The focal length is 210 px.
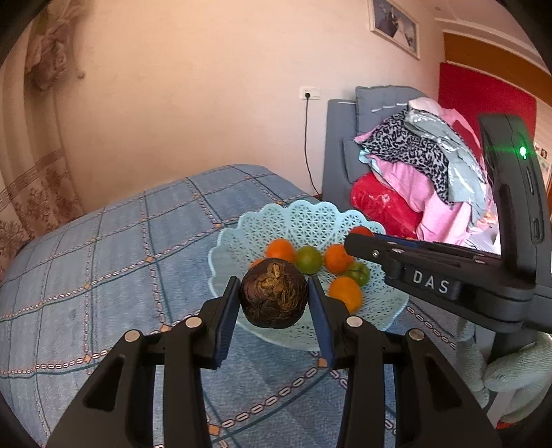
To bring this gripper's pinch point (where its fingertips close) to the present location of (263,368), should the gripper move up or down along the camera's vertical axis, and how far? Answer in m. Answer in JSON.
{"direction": "down", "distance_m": 0.101}

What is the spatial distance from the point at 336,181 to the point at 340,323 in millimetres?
1582

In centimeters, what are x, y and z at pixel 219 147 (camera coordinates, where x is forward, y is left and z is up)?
(112.5, 30.8, 45.9)

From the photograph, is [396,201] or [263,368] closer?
[263,368]

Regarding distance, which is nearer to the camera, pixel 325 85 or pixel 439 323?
pixel 439 323

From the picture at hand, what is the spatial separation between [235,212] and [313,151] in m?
1.293

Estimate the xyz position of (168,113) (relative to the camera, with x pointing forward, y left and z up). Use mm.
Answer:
(874, 539, 584)

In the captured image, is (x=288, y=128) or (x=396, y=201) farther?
(x=288, y=128)

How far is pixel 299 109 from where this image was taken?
1.245m

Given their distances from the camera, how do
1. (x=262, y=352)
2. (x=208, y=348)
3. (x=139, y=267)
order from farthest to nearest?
(x=139, y=267), (x=262, y=352), (x=208, y=348)

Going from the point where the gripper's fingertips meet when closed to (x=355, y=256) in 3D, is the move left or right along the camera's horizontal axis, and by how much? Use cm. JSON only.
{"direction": "right", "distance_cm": 6.3}

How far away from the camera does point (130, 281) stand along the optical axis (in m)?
0.248

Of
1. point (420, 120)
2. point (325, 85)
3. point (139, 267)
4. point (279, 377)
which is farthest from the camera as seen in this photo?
point (325, 85)

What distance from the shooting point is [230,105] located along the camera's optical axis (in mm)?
1020

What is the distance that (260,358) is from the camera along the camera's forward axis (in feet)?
0.591

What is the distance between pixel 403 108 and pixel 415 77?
1.010 m

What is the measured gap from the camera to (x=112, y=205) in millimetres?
429

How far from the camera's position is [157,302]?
0.745 feet

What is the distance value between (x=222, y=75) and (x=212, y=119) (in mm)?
260

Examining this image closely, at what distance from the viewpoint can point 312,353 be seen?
18.1 cm

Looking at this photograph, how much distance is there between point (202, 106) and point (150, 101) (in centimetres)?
28.5

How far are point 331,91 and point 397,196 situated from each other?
876 millimetres

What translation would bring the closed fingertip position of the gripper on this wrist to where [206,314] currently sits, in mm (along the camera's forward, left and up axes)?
(-45, 30, -4)

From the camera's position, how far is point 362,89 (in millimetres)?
1129

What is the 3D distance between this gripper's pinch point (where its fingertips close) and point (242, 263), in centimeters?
12.4

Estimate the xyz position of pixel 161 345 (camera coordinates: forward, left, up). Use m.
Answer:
(0.067, 0.045, -0.047)

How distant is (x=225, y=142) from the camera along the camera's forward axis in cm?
112.5
